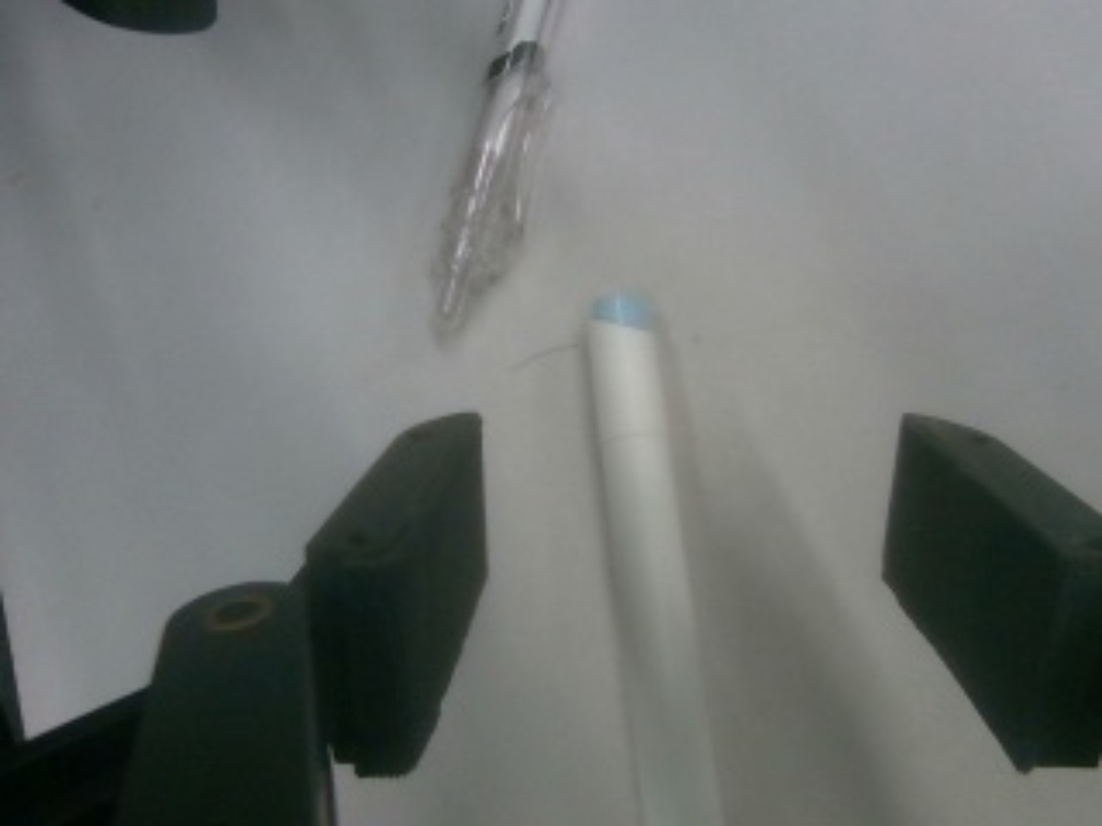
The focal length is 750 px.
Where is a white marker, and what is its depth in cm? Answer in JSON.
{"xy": [666, 724], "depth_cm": 12.3}
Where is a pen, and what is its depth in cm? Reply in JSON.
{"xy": [483, 218], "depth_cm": 15.1}
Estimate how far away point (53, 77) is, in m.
0.177
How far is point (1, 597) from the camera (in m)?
0.146
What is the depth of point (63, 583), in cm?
14.4
